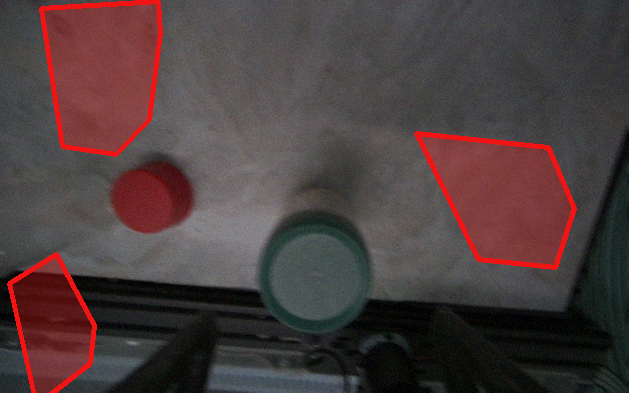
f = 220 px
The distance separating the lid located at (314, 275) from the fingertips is 2.3 inches.
